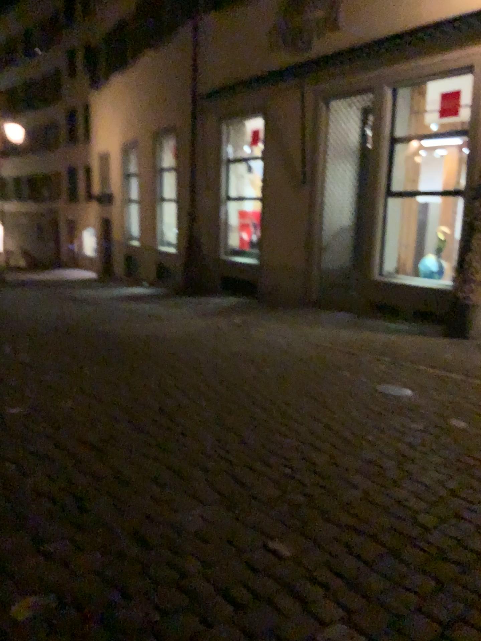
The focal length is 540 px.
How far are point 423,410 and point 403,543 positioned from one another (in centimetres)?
207

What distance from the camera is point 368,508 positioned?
2713 mm

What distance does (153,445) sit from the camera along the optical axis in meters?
3.32

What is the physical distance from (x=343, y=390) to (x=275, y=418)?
0.89 metres

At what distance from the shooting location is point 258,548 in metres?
2.30

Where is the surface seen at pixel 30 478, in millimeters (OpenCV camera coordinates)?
(-1103, 868, 2834)

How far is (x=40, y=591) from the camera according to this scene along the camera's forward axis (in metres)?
2.00

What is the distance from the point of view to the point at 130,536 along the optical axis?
92.8 inches

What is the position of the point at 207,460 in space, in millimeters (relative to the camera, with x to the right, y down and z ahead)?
(-186, 867, 3168)

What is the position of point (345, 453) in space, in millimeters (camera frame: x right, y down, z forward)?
(673, 886, 3410)

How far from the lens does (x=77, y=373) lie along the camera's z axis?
4535 millimetres

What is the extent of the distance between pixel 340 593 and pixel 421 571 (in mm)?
406

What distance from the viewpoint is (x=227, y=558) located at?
2221mm

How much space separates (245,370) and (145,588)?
2968 mm

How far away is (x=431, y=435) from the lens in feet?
12.6

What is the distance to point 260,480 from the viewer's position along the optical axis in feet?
9.64

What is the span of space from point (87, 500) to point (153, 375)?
204 centimetres
